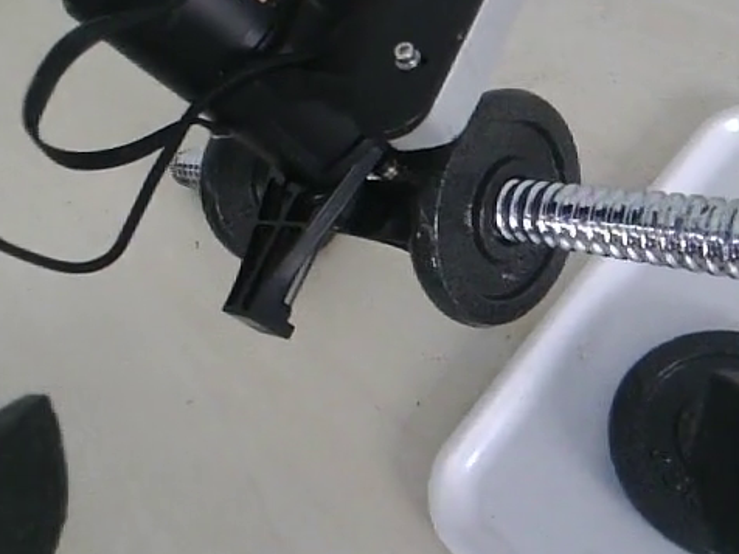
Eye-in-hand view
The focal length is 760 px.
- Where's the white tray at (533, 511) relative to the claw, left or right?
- right
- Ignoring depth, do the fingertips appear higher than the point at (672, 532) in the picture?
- yes
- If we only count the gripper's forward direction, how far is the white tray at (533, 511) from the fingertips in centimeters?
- about 16.3 centimetres
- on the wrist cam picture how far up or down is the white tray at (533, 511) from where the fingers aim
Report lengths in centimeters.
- 15.4 centimetres down
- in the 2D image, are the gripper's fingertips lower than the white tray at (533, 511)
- no
